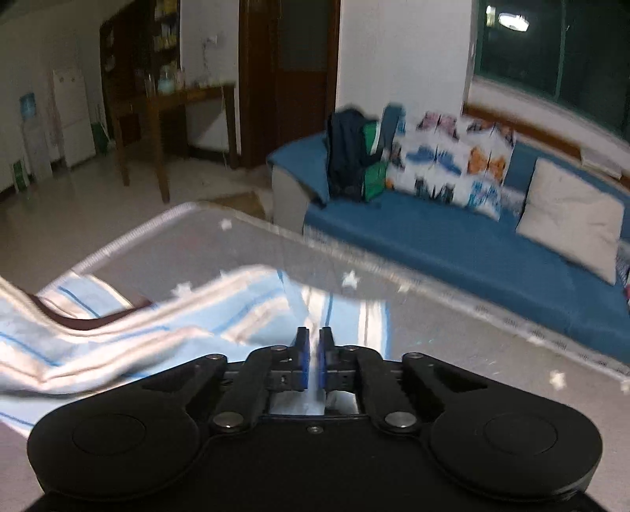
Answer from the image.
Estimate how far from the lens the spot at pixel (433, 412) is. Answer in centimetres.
roughly 6.1 centimetres
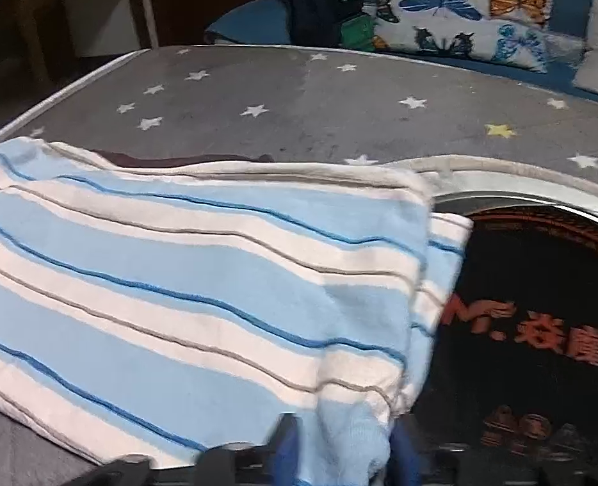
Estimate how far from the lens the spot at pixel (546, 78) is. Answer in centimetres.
roughly 128.6 centimetres
